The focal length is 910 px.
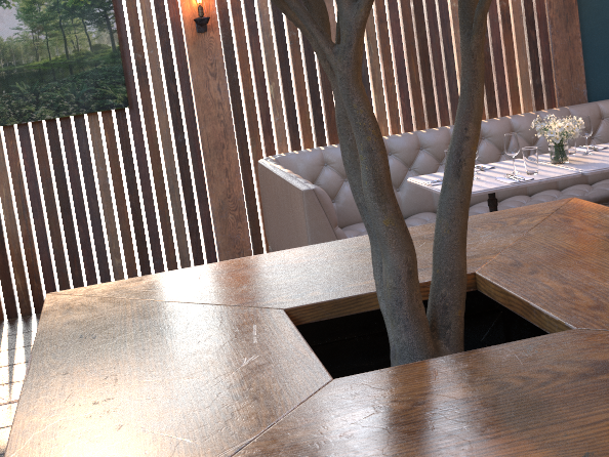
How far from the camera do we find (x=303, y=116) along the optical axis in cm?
657

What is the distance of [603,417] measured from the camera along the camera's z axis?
151cm

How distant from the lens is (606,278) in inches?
87.1

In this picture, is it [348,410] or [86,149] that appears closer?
[348,410]

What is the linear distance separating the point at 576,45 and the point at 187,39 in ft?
9.78

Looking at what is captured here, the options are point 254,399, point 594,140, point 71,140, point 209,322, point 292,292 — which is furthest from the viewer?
point 594,140

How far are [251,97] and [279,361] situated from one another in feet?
15.3

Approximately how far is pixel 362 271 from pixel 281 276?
9.4 inches

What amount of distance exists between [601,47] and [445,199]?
18.1ft

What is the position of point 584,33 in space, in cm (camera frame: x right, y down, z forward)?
(216, -151, 696)

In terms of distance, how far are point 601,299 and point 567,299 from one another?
0.24 ft

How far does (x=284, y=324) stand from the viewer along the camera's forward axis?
86.5 inches

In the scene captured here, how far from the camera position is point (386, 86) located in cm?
666

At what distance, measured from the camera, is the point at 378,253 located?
6.97 ft

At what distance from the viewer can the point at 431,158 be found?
6562 millimetres

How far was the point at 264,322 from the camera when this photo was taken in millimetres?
2234

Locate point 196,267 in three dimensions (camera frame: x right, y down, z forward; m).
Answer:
(-0.34, 0.12, 2.87)

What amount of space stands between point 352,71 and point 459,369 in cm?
63

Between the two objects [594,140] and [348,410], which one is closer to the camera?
[348,410]

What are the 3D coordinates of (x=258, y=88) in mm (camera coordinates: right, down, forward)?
(-328, -1005, 6457)

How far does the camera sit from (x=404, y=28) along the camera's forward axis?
21.7ft

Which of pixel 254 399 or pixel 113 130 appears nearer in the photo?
pixel 254 399

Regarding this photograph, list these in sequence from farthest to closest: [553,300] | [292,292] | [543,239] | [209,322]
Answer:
1. [543,239]
2. [292,292]
3. [209,322]
4. [553,300]
